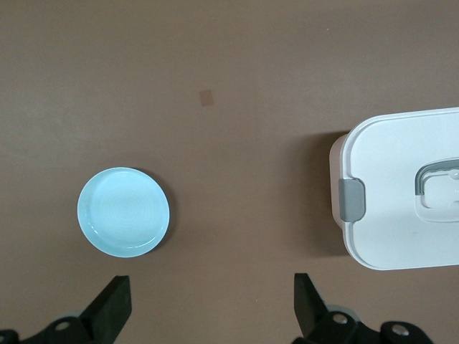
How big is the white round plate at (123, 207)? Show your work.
Actual size: about 18.4 cm
Edges: (77, 212), (168, 212)
Size in the image = 168 - 77 = 91 px
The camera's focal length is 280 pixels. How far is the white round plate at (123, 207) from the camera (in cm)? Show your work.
Distance = focal length * actual size / size in the image = 280 * 18.4 / 91 = 56.6 cm
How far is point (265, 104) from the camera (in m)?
0.545
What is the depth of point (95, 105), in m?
0.549
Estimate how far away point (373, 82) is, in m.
0.537
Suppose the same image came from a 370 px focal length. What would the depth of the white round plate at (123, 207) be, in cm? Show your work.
Distance = focal length * actual size / size in the image = 370 * 18.4 / 91 = 74.8 cm
